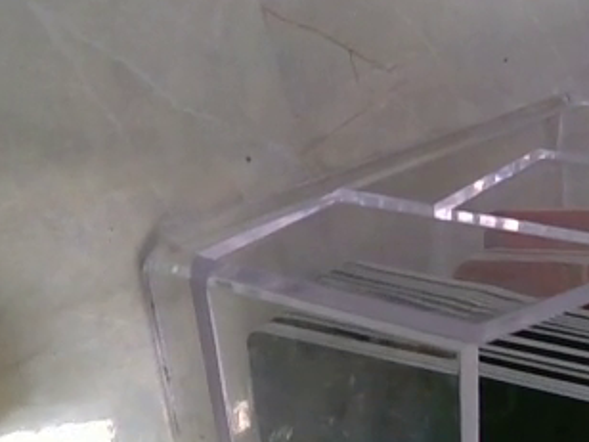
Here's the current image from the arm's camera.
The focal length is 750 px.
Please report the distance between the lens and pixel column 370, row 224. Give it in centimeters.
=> 12.0 cm
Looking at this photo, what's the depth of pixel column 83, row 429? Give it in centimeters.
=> 11.0 cm
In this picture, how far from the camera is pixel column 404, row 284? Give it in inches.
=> 4.0 in
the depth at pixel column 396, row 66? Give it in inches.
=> 4.9 in
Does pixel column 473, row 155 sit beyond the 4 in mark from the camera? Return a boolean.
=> true
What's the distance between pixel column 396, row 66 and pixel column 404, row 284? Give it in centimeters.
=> 4.1 cm
